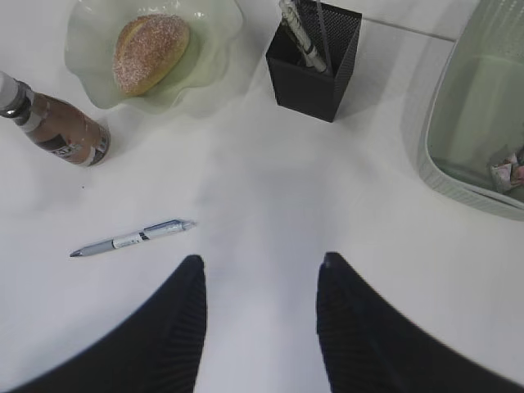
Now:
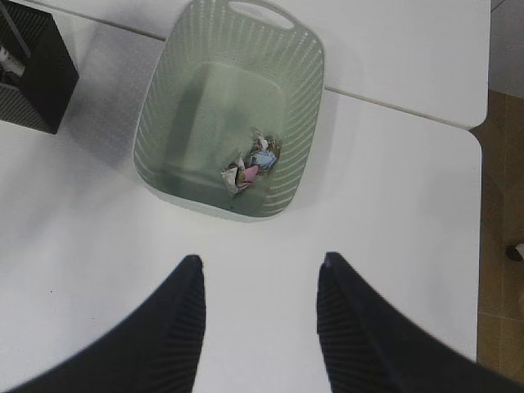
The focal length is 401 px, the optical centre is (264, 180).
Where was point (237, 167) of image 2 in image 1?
[510, 163]
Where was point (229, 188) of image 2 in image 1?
[500, 185]
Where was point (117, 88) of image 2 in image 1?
[386, 82]
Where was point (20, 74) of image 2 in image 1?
[321, 69]
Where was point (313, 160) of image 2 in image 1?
out of view
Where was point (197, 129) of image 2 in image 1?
[464, 123]
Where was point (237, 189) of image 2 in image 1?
[510, 186]
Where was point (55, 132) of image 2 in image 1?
[331, 120]
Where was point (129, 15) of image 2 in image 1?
[400, 13]
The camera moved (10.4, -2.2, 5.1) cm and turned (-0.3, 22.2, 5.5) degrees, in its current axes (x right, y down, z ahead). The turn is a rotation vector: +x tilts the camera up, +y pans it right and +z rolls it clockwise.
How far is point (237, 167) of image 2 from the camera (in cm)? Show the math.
Match in image 1: (510, 163)
Lens distortion: small
Without the rotation = (510, 163) rotated by (0.3, -22.2, -5.5) degrees = (328, 150)
Disparity in x = 328 − 237 = 91 px
Pixels from centre = 328 − 264 = 64 px
Depth = (focal length × move right − pixels from centre × move ahead) ÷ disparity = (401 × 10.4 − 64 × 5.1) ÷ 91 = (4170.4 − 326.4) ÷ 91 = 3844 ÷ 91 = 42.2 cm
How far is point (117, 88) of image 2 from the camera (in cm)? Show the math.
Match in image 1: (386, 82)
Lens distortion: small
Without the rotation = (386, 82) rotated by (0.3, -22.2, -5.5) degrees = (218, 80)
Disparity in x = 218 − 117 = 101 px
Pixels from centre = 218 − 264 = -46 px
Depth = (focal length × move right − pixels from centre × move ahead) ÷ disparity = (401 × 10.4 − (-46) × 5.1) ÷ 101 = (4170.4 − (-234.6)) ÷ 101 = 4405 ÷ 101 = 43.6 cm
